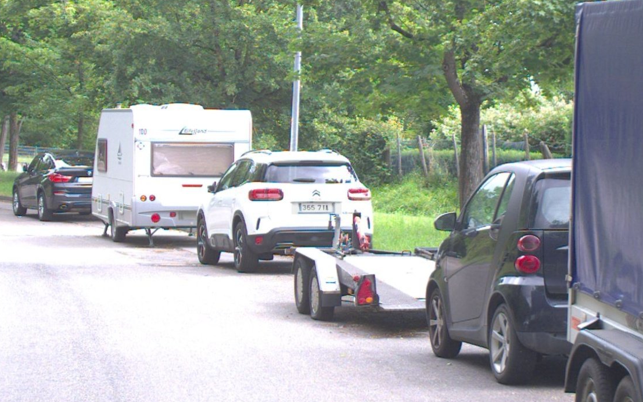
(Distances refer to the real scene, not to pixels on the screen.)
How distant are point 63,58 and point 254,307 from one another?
120 ft

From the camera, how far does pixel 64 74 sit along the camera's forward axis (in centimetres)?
5914

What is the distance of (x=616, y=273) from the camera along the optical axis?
10400 mm

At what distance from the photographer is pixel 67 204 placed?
149 feet

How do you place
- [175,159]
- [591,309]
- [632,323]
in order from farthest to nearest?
[175,159] → [591,309] → [632,323]

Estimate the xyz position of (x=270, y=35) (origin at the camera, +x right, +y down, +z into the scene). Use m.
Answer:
(-1.11, -3.58, 43.47)

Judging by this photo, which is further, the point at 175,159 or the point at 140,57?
the point at 140,57

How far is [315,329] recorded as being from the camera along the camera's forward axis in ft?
60.3

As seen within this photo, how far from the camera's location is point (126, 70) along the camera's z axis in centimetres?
4879

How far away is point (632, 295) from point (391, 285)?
7.35 m

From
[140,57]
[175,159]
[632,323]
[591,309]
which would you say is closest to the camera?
[632,323]

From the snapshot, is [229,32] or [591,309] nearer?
[591,309]

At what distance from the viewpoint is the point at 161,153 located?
34.7 m

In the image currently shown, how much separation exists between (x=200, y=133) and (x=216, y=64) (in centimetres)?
1194

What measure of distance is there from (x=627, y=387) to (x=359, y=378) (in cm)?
479

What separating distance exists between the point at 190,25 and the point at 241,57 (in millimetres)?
1403

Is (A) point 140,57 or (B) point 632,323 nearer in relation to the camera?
(B) point 632,323

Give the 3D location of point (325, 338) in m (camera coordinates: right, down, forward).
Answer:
(0.03, 1.19, 17.38)

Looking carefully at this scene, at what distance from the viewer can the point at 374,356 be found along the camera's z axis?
52.3ft

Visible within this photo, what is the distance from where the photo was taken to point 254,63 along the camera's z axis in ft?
148

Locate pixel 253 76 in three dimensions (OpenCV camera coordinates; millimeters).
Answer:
(-1527, -2784, 44751)

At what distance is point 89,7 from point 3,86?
19.8 metres

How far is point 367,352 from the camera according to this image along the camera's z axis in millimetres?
16271
